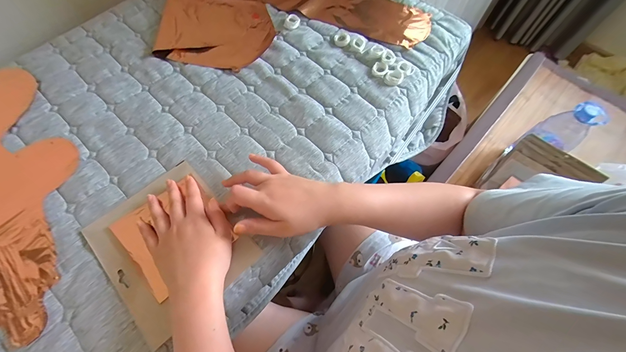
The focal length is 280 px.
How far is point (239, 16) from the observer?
0.57 meters

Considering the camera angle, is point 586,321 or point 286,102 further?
point 286,102

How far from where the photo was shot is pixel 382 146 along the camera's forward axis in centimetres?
49.3

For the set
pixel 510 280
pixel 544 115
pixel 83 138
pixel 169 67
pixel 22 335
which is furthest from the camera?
pixel 544 115

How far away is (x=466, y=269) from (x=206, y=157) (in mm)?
379

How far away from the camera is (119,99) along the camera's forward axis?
0.48 meters

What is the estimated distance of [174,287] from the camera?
32.3 centimetres

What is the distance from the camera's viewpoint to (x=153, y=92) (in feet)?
1.60

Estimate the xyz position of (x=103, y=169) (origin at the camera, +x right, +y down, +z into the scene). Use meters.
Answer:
(-0.322, -0.010, 0.429)

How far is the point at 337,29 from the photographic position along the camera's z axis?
1.818ft

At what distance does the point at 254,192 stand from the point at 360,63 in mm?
334

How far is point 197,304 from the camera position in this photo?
310 mm

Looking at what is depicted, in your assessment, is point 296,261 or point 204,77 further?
point 296,261

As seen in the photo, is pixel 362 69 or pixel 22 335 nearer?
pixel 22 335

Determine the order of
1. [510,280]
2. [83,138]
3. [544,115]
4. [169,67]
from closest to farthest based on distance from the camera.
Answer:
[510,280] < [83,138] < [169,67] < [544,115]

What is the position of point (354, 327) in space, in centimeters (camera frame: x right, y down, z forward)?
(4.6, 16.8, 30.9)

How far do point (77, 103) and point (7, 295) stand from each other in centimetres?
30.2

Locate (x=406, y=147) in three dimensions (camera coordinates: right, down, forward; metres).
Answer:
(0.244, -0.074, 0.731)

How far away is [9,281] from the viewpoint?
1.168ft

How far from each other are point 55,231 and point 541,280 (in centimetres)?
55.4

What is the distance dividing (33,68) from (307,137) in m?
0.51

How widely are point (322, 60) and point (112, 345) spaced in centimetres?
52.7

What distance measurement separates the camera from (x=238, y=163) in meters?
0.44
